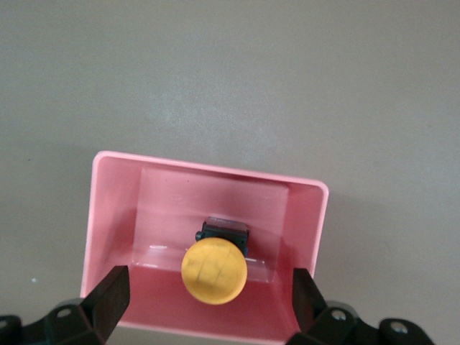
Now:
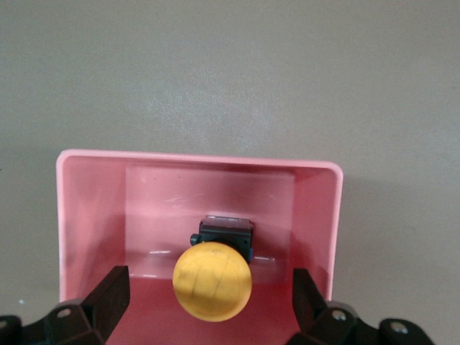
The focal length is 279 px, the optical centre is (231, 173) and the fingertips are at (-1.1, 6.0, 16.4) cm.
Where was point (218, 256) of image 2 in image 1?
[221, 249]
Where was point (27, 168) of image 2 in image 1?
[53, 161]
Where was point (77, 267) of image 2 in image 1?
[98, 252]
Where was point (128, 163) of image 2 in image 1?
[144, 165]
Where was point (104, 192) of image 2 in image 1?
[123, 189]
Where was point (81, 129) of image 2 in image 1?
[105, 130]
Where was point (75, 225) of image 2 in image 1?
[101, 216]
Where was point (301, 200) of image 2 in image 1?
[292, 210]
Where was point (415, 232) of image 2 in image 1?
[388, 247]
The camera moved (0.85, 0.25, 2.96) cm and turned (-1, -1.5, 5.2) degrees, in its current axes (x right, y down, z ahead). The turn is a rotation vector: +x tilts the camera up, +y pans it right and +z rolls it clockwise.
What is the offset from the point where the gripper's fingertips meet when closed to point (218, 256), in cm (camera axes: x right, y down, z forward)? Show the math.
Match in image 1: (221, 249)
Lens distortion: small
Without the rotation = (221, 249) rotated by (1, 1.5, -5.2) degrees = (235, 244)
Parallax in x = 235 - 218 = 17 px
Pixels from centre = 235 - 231 = 4 px
Depth = (focal length * move right - pixels from centre * move ahead) / parallax = (279 * 0.85 - 4 * 2.96) / 17 = (237.15 - 11.84) / 17 = 225.31 / 17 = 13.3 cm
Right of the camera = (x - centre x) * depth / focal length = (218 - 231) * 13.3 / 279 = -0.6 cm
Down from the camera = (y - centre y) * depth / focal length = (256 - 173) * 13.3 / 279 = 4.0 cm
From the fingertips = (right, down, depth) - fingertips = (-0.6, 4.0, 13.3) - (-1.1, 6.0, 16.4) = (0.5, -2.0, -3.1) cm
Would closing now pinch that exact spot? no
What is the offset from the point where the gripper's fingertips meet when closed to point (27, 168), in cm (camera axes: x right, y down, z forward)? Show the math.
Match in image 1: (53, 161)
Lens distortion: small
Without the rotation = (53, 161) rotated by (1, 1.5, -5.2) degrees = (62, 172)
Parallax in x = 62 - 27 = 35 px
Pixels from centre = 62 - 231 = -169 px
Depth = (focal length * move right - pixels from centre * move ahead) / parallax = (279 * 0.85 - (-169) * 2.96) / 35 = (237.15 - (-500.24)) / 35 = 737.39 / 35 = 21.1 cm
Right of the camera: about -15.6 cm
Down from the camera: about -0.4 cm
From the fingertips = (right, down, depth) - fingertips = (-15.6, -0.4, 21.1) - (-1.1, 6.0, 16.4) = (-14.5, -6.4, 4.7) cm
Would closing now pinch that exact spot? no
